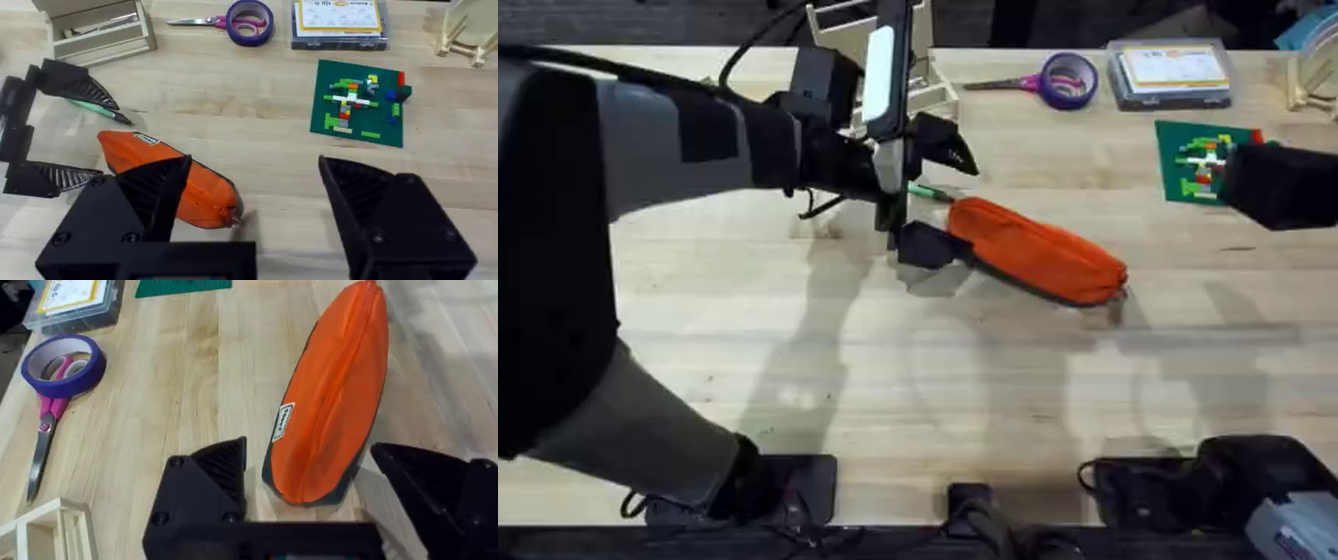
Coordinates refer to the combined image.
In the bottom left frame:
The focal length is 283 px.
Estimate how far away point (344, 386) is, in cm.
20.8
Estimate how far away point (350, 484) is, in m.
0.266
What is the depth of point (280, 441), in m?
0.221
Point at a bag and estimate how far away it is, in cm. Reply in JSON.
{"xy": [334, 397], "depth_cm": 20.5}
